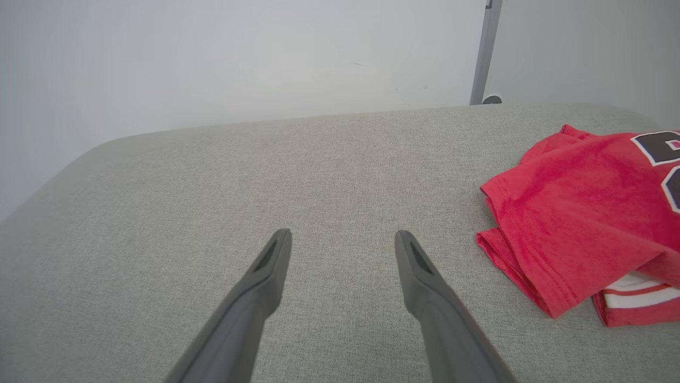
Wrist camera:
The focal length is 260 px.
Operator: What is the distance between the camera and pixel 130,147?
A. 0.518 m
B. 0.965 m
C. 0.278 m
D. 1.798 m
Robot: A.
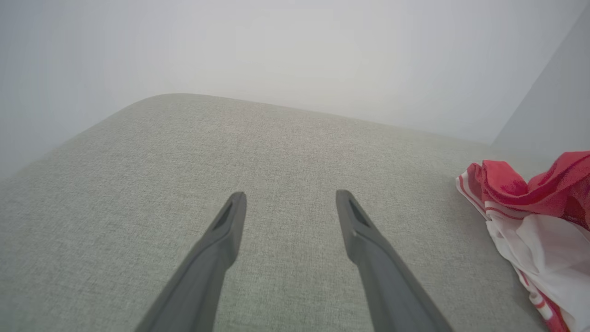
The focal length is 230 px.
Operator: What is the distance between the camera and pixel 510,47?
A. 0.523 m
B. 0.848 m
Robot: A.
